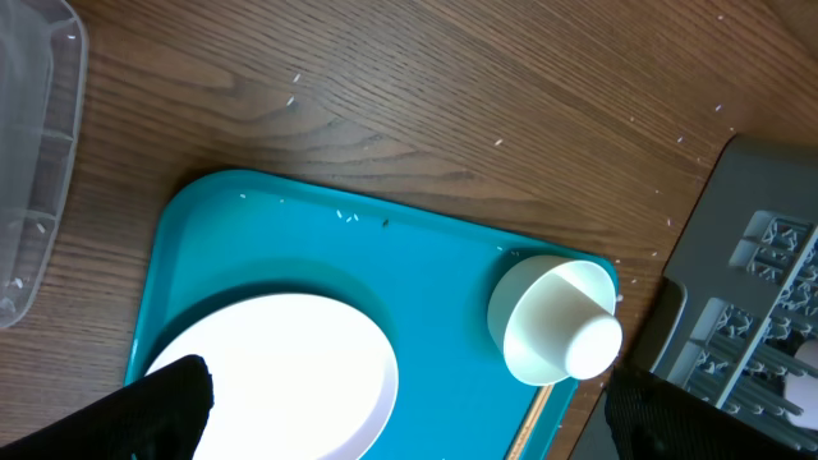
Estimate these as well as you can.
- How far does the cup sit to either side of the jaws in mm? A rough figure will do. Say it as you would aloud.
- right one hundred eleven millimetres
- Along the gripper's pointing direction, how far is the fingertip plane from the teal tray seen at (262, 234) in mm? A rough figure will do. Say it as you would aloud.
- one hundred seventy-eight millimetres
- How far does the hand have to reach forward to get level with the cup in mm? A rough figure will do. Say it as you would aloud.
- one hundred eighty-two millimetres
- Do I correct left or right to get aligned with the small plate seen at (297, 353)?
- left
